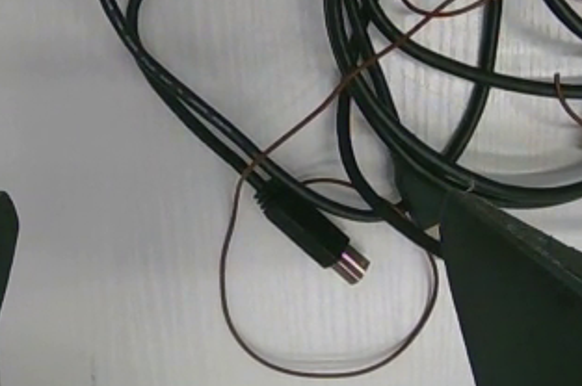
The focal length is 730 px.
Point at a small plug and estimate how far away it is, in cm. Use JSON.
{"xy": [309, 229], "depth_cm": 28.7}
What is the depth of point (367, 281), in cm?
29.8
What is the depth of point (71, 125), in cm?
29.7
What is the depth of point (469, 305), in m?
0.131
